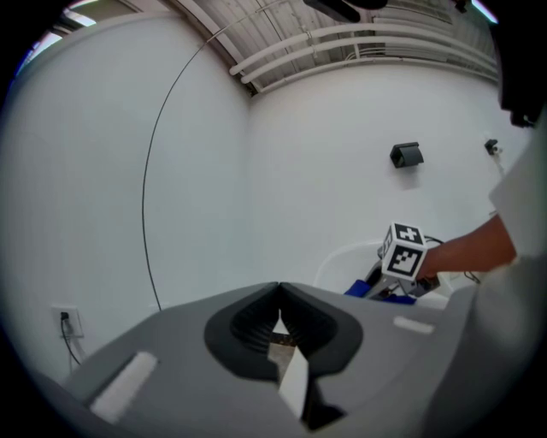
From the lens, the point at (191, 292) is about 45.8 cm away.
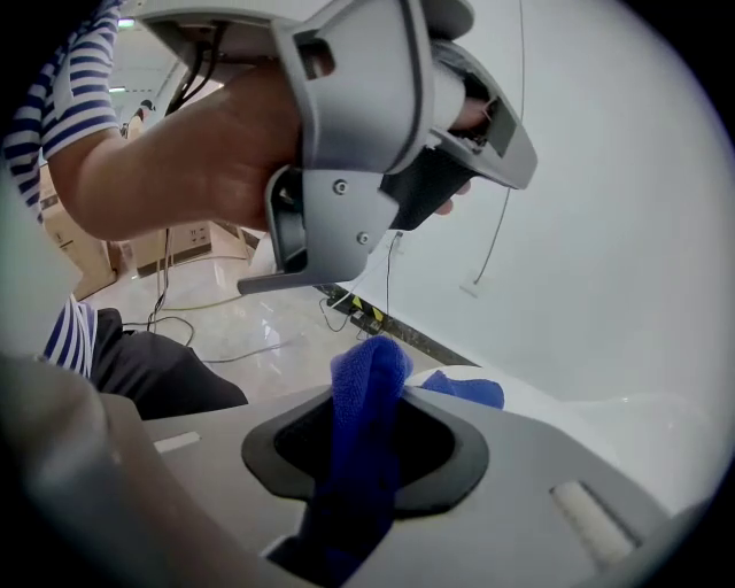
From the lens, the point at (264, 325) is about 64.2 cm away.
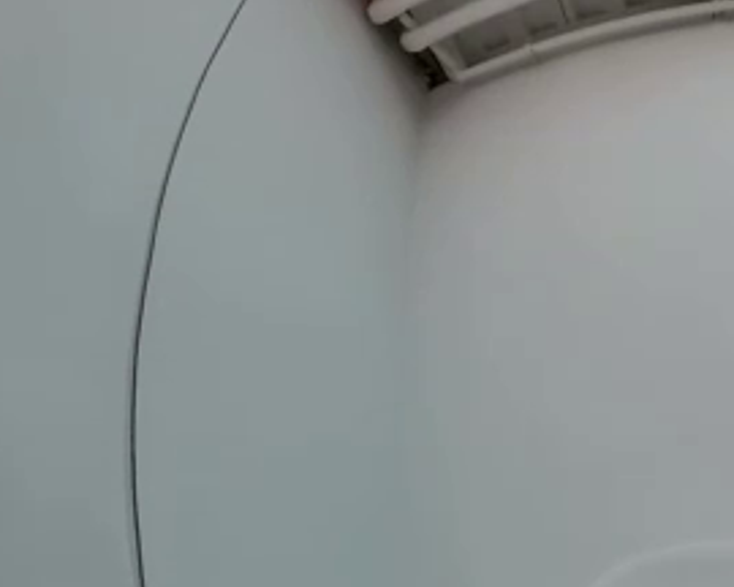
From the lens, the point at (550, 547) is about 73.9 cm away.
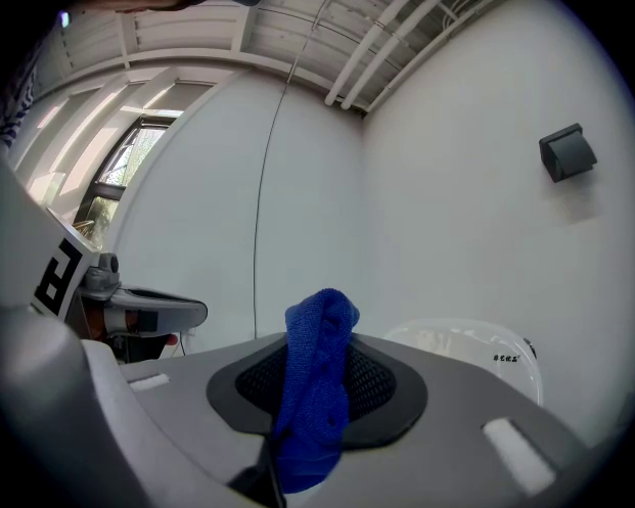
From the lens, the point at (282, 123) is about 102.0 cm away.
